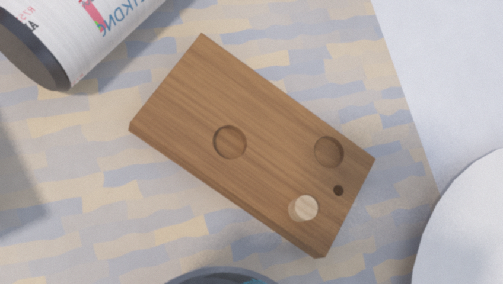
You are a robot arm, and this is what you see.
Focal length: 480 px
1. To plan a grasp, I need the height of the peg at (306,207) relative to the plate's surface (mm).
9 millimeters
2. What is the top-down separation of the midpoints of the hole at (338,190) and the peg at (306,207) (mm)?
26 millimeters
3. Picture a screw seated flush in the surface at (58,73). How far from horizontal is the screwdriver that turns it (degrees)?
17°
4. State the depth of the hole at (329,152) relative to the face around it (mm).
5 millimeters
